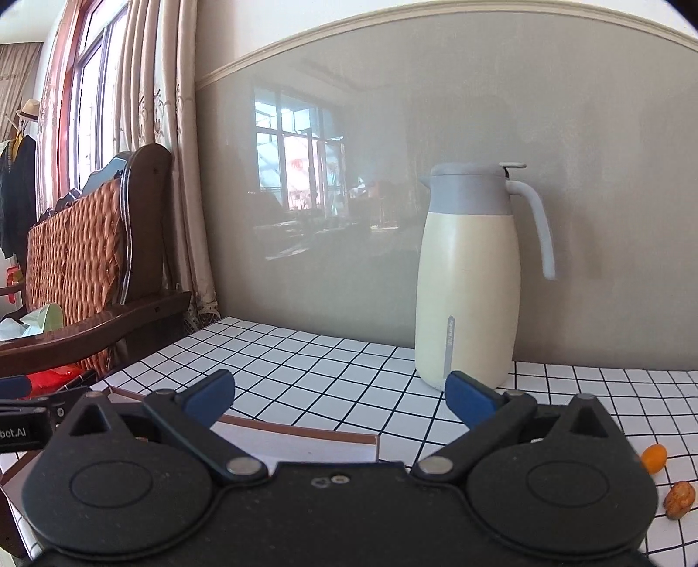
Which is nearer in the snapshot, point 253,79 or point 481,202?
point 481,202

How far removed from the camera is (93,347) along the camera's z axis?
1.465ft

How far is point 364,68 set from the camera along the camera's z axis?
436mm

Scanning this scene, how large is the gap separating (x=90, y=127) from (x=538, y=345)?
2.335 m

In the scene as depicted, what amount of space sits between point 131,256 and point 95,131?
1118 mm

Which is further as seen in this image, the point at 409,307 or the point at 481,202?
the point at 409,307

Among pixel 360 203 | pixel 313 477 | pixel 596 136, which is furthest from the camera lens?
pixel 360 203

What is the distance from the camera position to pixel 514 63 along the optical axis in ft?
1.083

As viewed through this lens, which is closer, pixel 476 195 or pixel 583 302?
pixel 476 195

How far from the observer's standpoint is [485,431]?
6.8 centimetres

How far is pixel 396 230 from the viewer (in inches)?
19.57

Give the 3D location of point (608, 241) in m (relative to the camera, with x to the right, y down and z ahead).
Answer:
(0.379, -0.079, 0.343)

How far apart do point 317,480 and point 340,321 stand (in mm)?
535

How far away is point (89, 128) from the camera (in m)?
1.345

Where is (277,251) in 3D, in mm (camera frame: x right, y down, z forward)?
(-122, -89, 615)

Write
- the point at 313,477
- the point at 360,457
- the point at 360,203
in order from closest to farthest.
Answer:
1. the point at 313,477
2. the point at 360,457
3. the point at 360,203

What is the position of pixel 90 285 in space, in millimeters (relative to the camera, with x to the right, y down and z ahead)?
(-599, -30, 613)

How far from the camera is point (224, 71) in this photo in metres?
0.553

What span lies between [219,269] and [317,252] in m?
0.268

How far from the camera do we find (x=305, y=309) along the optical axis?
0.619m

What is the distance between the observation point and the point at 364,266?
0.539 metres

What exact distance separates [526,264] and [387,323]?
0.810ft

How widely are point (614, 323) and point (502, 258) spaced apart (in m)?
0.253
